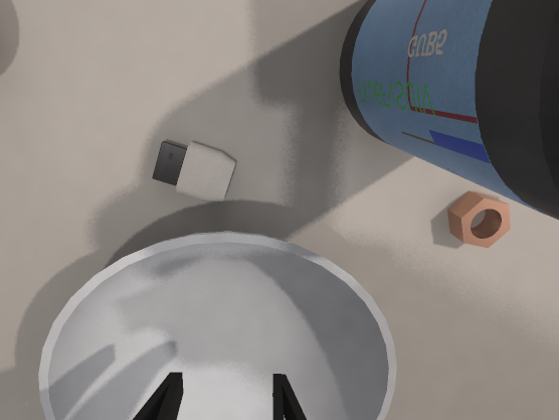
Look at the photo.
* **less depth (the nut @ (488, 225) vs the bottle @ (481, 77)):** The bottle.
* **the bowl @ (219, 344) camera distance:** 16.3cm.
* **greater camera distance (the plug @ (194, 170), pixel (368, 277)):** Pixel (368, 277).
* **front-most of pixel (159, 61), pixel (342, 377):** Pixel (159, 61).
